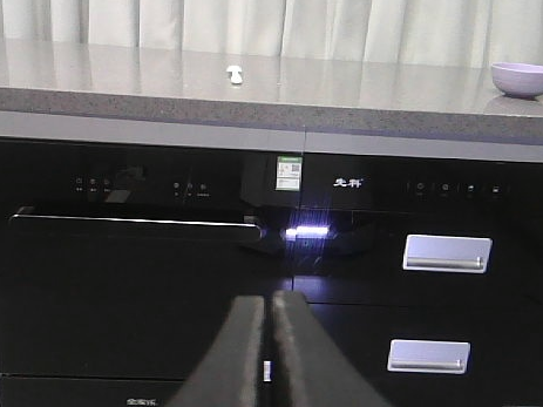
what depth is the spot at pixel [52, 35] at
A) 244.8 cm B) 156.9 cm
B) 156.9 cm
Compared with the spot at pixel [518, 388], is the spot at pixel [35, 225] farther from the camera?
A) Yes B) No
B) No
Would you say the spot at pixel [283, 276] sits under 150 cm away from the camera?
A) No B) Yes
B) Yes
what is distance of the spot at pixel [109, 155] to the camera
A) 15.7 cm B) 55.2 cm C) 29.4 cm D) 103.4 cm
D) 103.4 cm
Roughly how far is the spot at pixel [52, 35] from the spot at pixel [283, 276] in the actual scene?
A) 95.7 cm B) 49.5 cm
A) 95.7 cm
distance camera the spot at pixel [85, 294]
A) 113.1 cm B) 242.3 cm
A) 113.1 cm
